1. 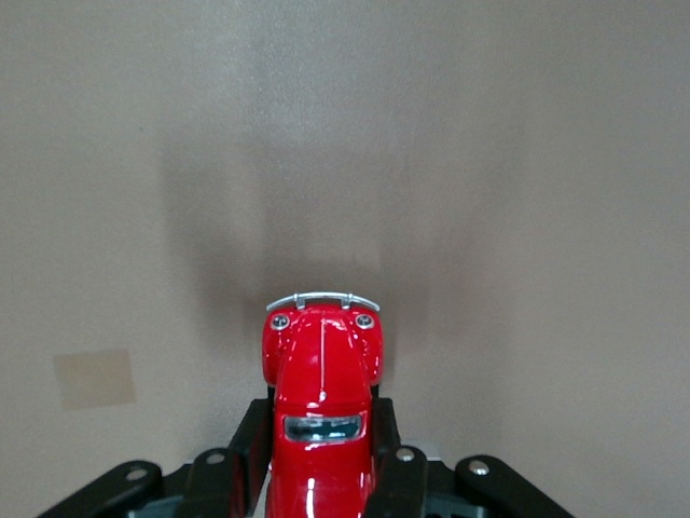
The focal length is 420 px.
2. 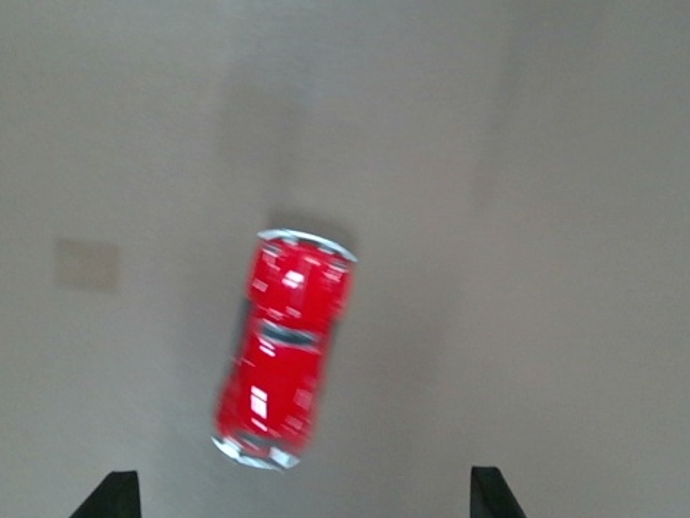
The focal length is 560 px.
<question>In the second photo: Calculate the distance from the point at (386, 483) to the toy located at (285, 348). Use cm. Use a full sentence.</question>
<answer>Taking depth into account, the point at (386, 483) and the toy located at (285, 348) are 10.2 centimetres apart.</answer>
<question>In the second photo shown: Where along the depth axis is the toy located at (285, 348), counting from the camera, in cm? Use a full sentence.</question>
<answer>The toy located at (285, 348) appears at a camera distance of 25.3 centimetres.</answer>
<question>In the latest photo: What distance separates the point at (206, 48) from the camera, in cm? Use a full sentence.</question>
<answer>The camera's distance to the point at (206, 48) comes out to 24.7 centimetres.</answer>
